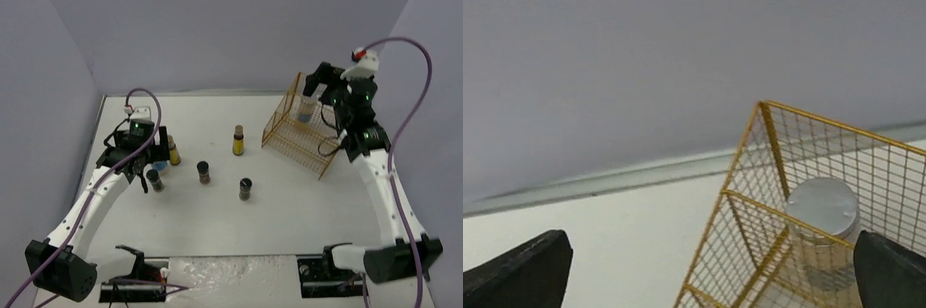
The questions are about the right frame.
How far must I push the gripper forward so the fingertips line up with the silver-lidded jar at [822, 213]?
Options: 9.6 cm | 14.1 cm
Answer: 14.1 cm
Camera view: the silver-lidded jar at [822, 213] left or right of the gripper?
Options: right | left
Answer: right
